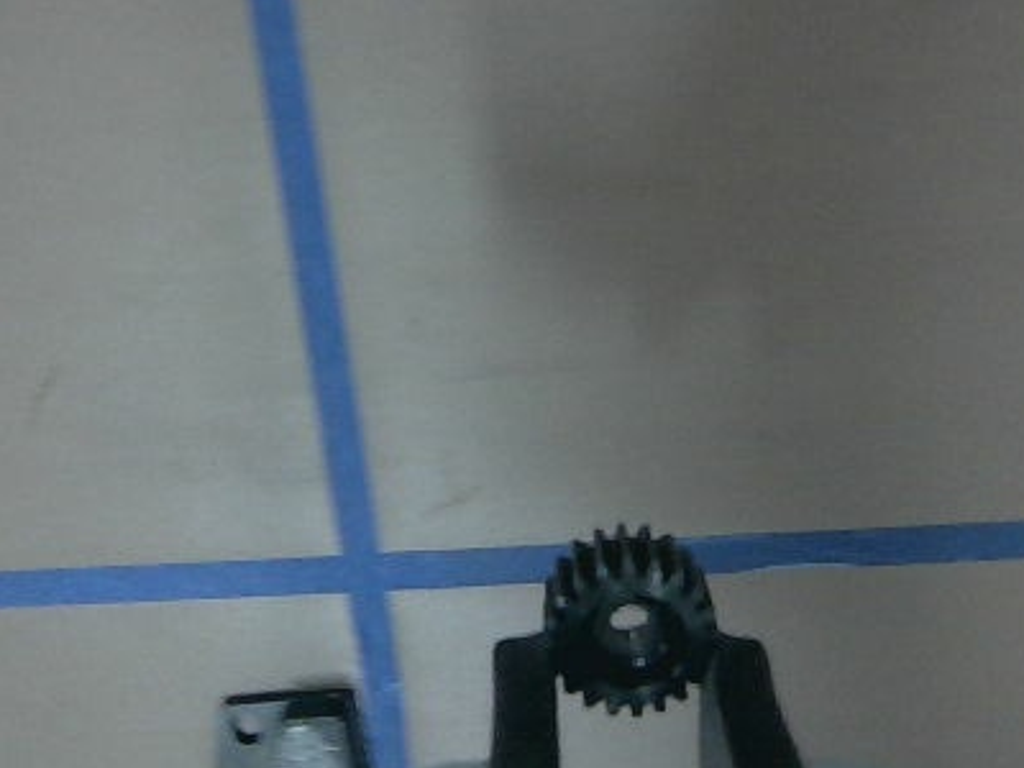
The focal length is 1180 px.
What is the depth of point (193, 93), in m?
0.26
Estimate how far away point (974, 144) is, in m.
0.26
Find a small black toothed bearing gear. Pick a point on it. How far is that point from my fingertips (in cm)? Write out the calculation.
Where the fingertips would meet: pixel (625, 711), depth ≈ 16.0 cm
Small black toothed bearing gear: pixel (625, 600), depth ≈ 15.8 cm
Forward = object depth - fingertip depth = 15.8 - 16.0 = -0.2 cm
Right of the fingertips ≈ 0.0 cm
Down from the fingertips ≈ -1.6 cm
Distance = sqrt(forward^2 + right^2 + down^2) = sqrt((-0.2)^2 + 0.0^2 + (-1.6)^2) = 1.6 cm
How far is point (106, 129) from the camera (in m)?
0.26
